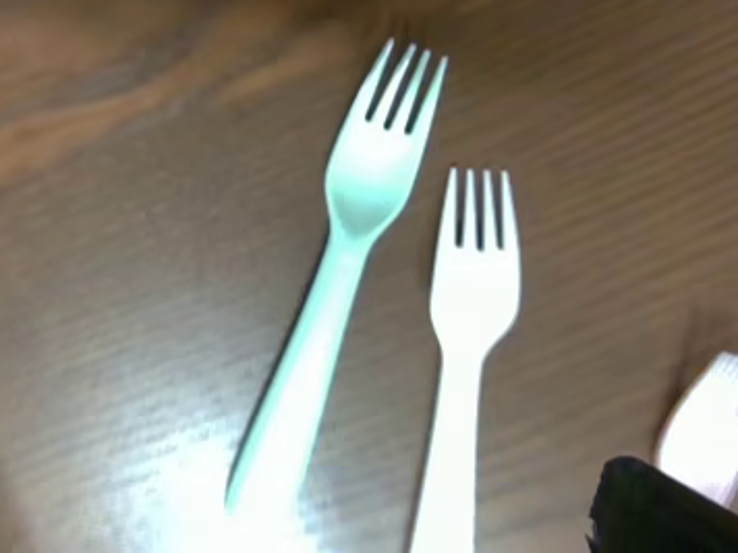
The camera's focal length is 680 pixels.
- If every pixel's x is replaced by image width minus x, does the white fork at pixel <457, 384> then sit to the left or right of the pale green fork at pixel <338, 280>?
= left
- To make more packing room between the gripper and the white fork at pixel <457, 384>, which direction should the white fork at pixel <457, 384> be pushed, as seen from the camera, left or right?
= right
